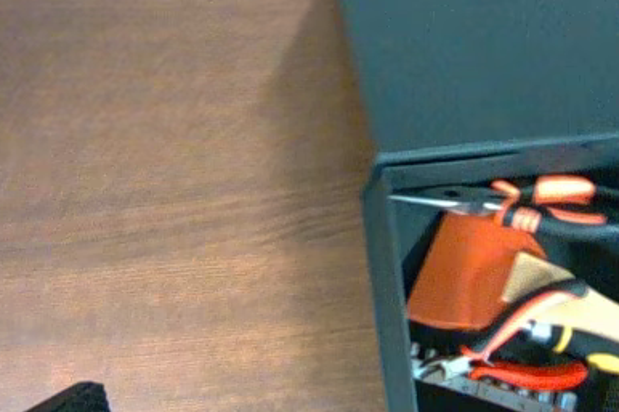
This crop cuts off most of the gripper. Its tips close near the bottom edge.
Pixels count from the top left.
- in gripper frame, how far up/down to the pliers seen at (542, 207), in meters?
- down: 0.063 m
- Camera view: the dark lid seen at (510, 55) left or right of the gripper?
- right
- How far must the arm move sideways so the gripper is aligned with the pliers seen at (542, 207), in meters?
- right: 0.115 m
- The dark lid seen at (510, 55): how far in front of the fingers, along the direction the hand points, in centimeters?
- around 25.5 cm
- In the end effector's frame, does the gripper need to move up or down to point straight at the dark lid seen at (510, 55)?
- up
